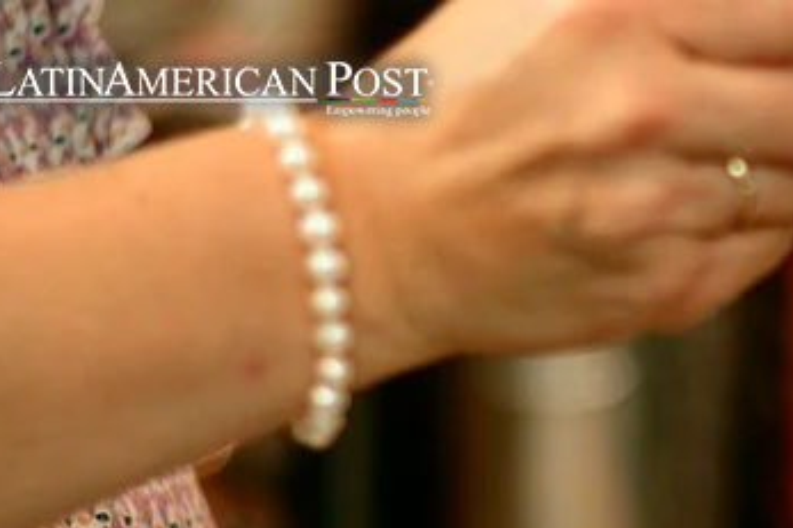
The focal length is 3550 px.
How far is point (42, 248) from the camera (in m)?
0.751
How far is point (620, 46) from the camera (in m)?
0.758
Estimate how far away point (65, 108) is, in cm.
106.0
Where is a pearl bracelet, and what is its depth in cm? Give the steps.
Position in the image: (318, 280)
Endpoints: (286, 106), (337, 435)
Size in pixels = √((337 - 286)² + (435 - 106)²) = 333 px
Physical size ≈ 7.2 cm
Depth = focal length · physical size / size in pixels = 3550 · 7.2 / 333 = 76.8 cm
